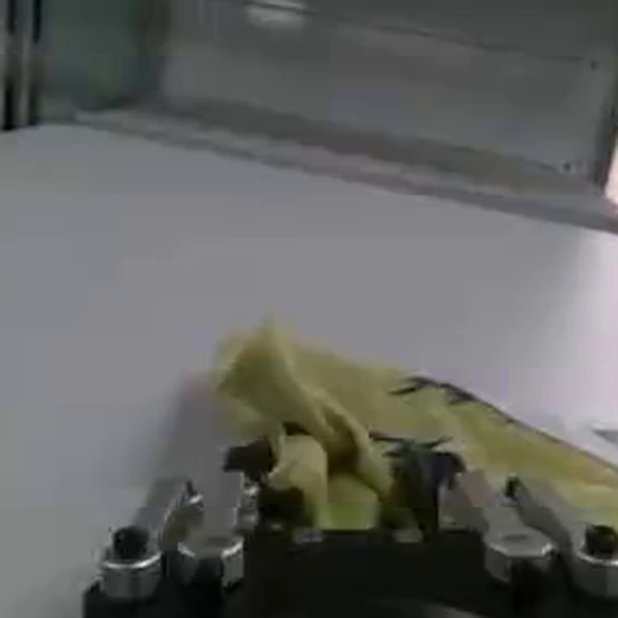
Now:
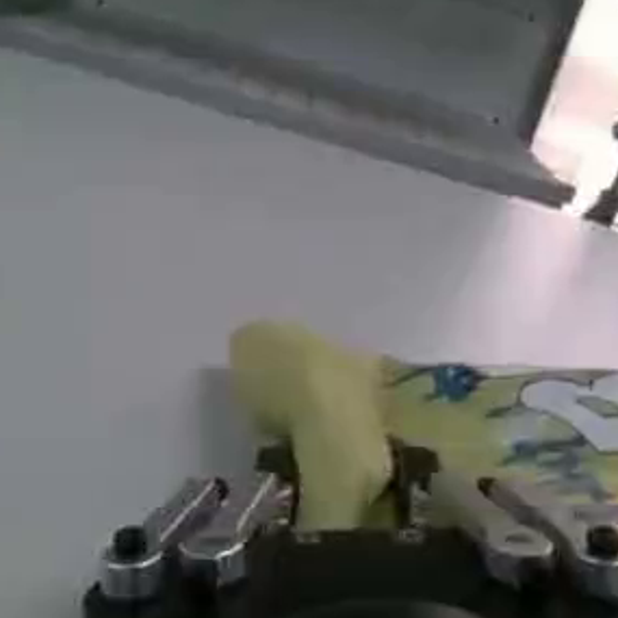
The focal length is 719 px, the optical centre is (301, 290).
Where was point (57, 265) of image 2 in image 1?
[87, 277]
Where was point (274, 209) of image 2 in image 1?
[297, 236]
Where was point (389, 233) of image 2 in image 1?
[408, 252]
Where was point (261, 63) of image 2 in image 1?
[329, 133]
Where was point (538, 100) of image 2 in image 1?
[608, 143]
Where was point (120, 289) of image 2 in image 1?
[137, 293]
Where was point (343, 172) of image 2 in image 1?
[377, 207]
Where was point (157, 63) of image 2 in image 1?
[229, 139]
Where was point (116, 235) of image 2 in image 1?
[144, 256]
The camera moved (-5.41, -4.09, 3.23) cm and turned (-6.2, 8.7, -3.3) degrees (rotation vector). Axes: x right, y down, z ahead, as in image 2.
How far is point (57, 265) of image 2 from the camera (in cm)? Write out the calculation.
In image 1: (87, 277)
Lens distortion: small
Without the rotation = (87, 277) rotated by (6.2, -8.7, 3.3) degrees = (-38, 179)
Shift in x = -38 − 57 = -95 px
Pixels from centre = -38 − 301 = -339 px
Depth = (focal length × move right − pixels from centre × move ahead) ÷ shift = (719 × (-5.41) − (-339) × 3.23) ÷ (-95) = (-3889.79 − (-1094.97)) ÷ (-95) = -2794.82 ÷ (-95) = 29.4 cm
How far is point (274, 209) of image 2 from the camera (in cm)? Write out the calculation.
In image 1: (297, 236)
Lens distortion: small
Without the rotation = (297, 236) rotated by (6.2, -8.7, 3.3) degrees = (191, 152)
Shift in x = 191 − 274 = -83 px
Pixels from centre = 191 − 301 = -110 px
Depth = (focal length × move right − pixels from centre × move ahead) ÷ shift = (719 × (-5.41) − (-110) × 3.23) ÷ (-83) = (-3889.79 − (-355.3)) ÷ (-83) = -3534.49 ÷ (-83) = 42.6 cm
